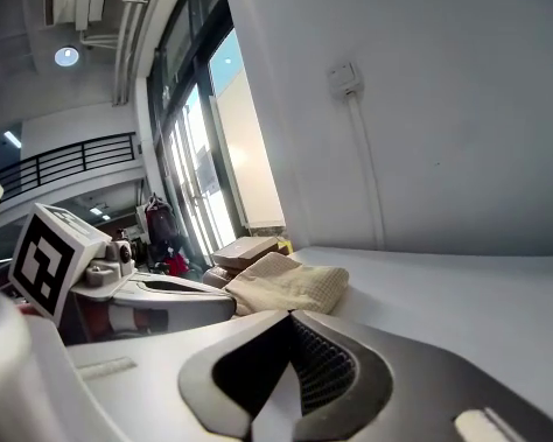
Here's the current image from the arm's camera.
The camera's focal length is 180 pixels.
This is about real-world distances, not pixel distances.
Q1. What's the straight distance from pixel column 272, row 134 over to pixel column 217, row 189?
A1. 124.9 cm

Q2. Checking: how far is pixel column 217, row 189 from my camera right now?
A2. 175.8 cm

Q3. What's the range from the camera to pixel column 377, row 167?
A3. 43.4 cm

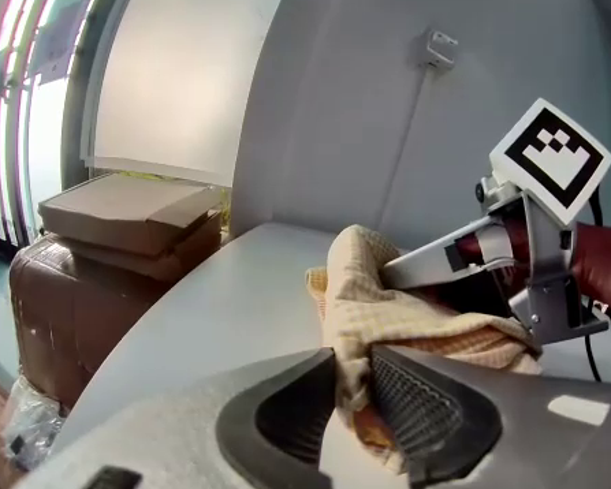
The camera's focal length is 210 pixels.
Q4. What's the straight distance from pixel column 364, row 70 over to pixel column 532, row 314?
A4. 51.9 cm

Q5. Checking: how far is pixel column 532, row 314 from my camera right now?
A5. 8.5 cm

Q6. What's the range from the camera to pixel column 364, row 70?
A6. 36.4 cm

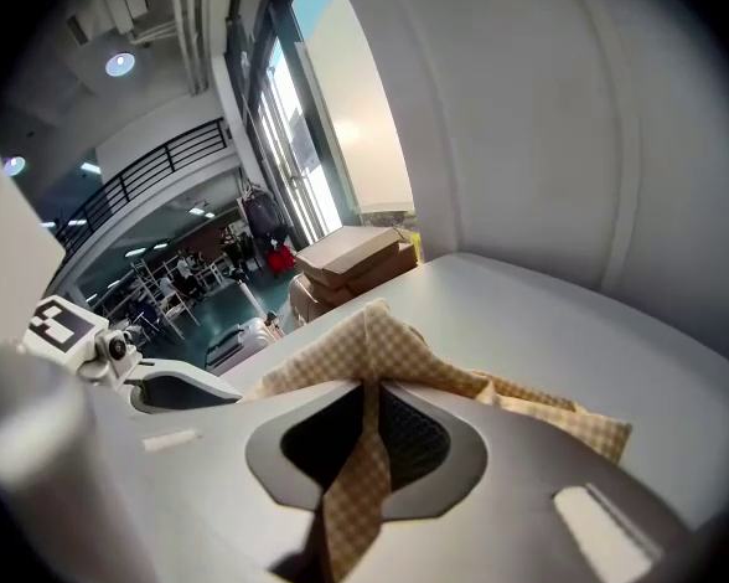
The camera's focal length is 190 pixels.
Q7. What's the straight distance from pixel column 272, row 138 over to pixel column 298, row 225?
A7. 119.9 cm

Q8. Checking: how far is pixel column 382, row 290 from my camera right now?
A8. 32.2 cm

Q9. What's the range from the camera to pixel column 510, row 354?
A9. 14.9 cm

